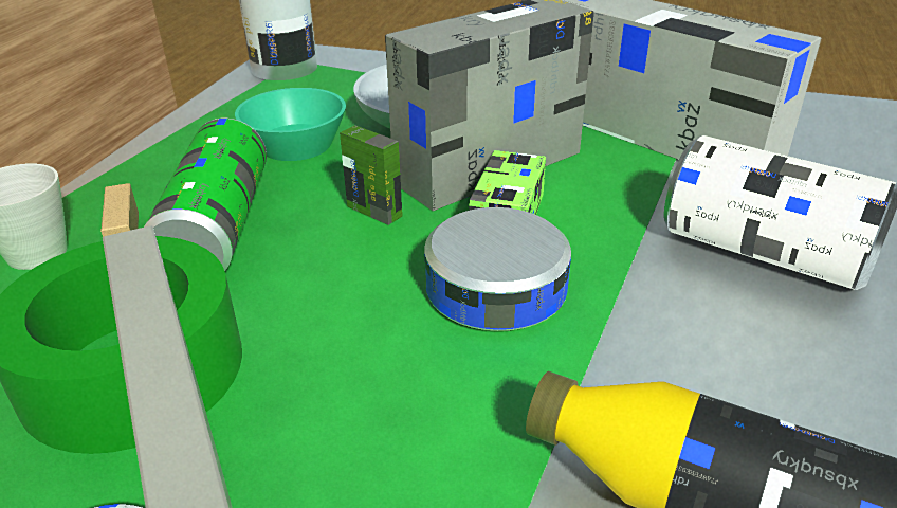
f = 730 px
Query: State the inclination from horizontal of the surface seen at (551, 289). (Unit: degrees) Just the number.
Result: 90
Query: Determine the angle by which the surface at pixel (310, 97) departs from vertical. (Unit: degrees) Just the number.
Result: 23
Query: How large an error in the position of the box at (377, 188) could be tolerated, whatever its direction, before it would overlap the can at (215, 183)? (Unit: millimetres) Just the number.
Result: 60
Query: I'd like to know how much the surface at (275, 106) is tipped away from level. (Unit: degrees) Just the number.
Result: 65
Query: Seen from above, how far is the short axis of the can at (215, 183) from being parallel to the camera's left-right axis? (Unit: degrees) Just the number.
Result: 2
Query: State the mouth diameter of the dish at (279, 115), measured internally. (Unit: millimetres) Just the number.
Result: 82
